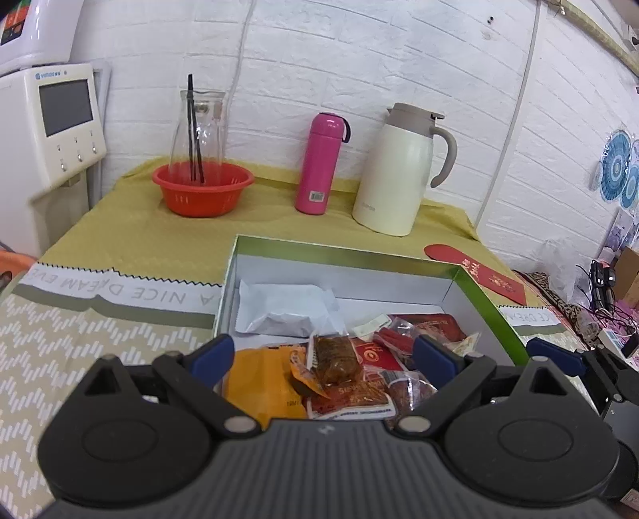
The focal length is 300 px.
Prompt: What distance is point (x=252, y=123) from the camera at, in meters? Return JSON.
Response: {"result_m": 0.538}

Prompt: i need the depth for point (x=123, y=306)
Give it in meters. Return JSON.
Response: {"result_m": 0.255}

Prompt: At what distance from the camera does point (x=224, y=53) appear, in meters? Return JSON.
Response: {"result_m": 0.446}

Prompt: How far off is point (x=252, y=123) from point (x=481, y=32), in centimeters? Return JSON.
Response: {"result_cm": 58.1}

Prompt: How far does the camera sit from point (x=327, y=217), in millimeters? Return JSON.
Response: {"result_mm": 587}

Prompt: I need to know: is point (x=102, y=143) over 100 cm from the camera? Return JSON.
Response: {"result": false}

